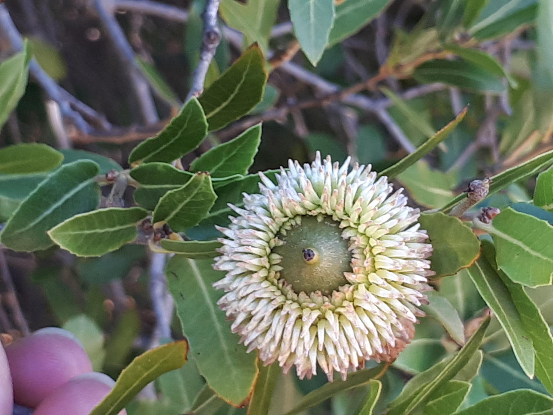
* **the green leaf near (x=210, y=330) depth from viewpoint:** 0.122 m
* **closest between pixel (x=45, y=343) and pixel (x=369, y=211):** pixel (x=369, y=211)
* **the spiny acorn cup near (x=324, y=268) distance to camera:** 0.113 m
* **distance between the spiny acorn cup near (x=324, y=268) and pixel (x=369, y=211):** 0.011 m
* **Distance (pixel (x=8, y=87), the green leaf near (x=210, y=330)):** 0.054 m
* **range pixel (x=248, y=142) to pixel (x=45, y=343):** 0.063 m
